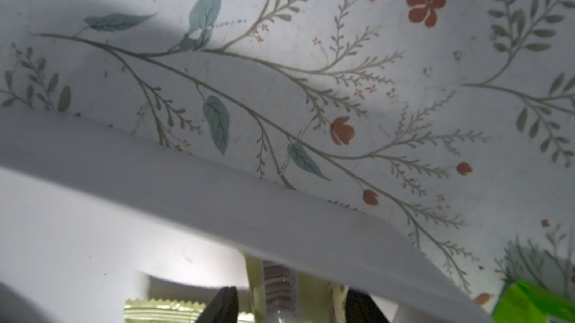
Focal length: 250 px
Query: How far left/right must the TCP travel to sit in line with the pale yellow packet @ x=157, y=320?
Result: 0.057 meters to the left
